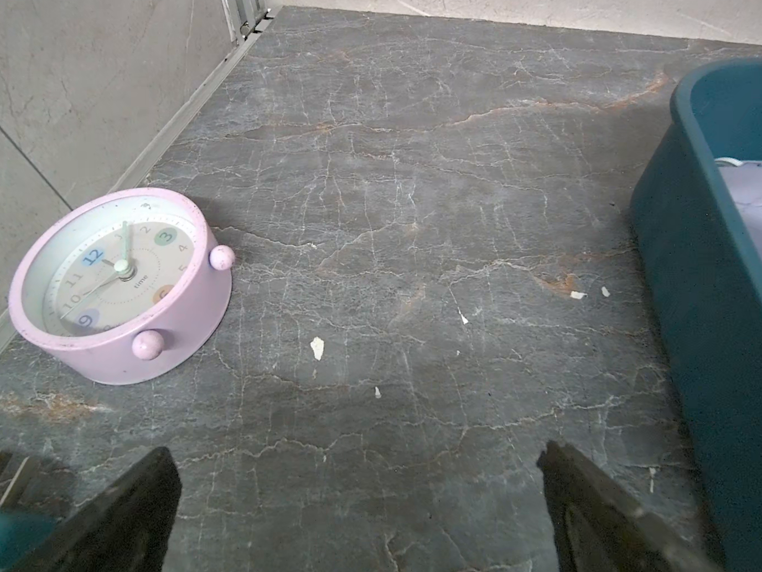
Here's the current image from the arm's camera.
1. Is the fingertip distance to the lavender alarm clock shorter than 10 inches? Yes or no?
Yes
